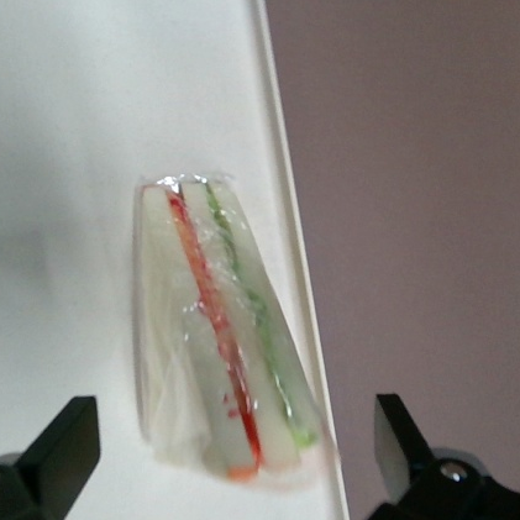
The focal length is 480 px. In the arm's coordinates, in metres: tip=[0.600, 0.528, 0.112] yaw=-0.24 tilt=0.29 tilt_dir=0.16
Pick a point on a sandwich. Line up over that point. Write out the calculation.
Sandwich: pixel (222, 334)
Spot straight below the gripper: (212, 349)
Offset right in the picture ≈ 0.005 m
Offset up in the picture ≈ 0.006 m
Picture right, in the arm's axes = (cos(yaw), sin(yaw)) = (cos(-0.24), sin(-0.24)) = (0.971, -0.238)
Picture up, in the arm's axes = (-sin(yaw), cos(yaw)) = (0.238, 0.971)
Move = offset right · picture right + offset up · picture up = 0.005 · (0.971, -0.238) + 0.006 · (0.238, 0.971) = (0.006, 0.005) m
Target = tip + move = (0.600, 0.528) + (0.006, 0.005) = (0.606, 0.533) m
Length of the move = √(0.006² + 0.005²) = 0.008 m
Lined up before moving (within 0.02 m)? 0.008 < 0.02, so yes
